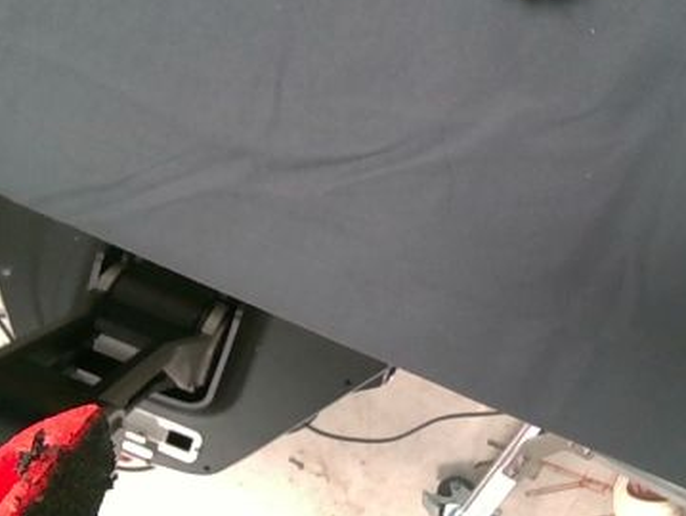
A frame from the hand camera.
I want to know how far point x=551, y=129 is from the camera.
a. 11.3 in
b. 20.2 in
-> a.
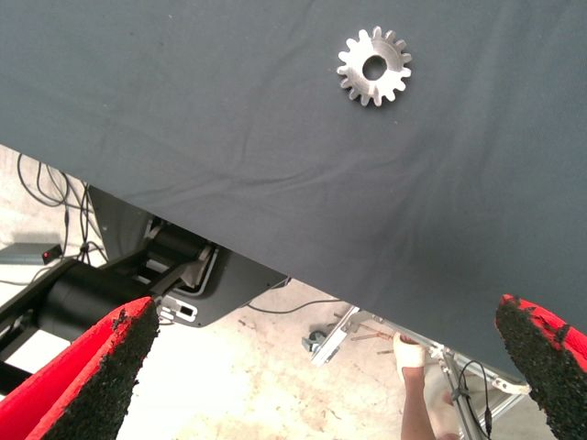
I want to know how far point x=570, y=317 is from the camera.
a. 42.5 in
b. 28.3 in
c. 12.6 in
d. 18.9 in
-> c.
